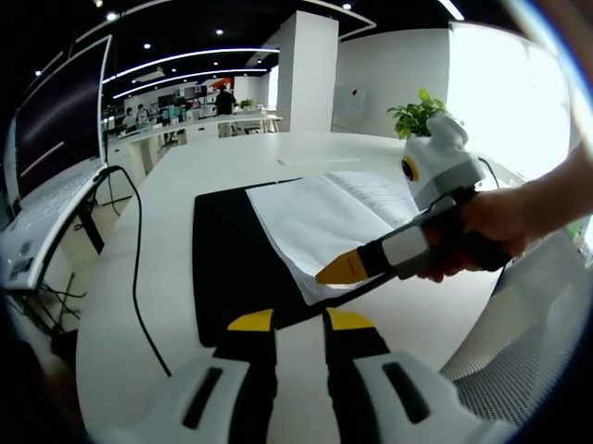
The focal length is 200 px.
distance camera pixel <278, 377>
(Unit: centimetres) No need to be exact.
The depth is 13cm.

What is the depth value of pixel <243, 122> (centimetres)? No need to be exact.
I'd say 375cm.

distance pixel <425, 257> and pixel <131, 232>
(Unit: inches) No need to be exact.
About 17in, straight-line.

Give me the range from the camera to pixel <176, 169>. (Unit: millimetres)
That's 532mm.

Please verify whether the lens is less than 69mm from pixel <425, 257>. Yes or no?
No.

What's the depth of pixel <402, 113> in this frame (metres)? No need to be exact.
Somewhere near 0.78m.

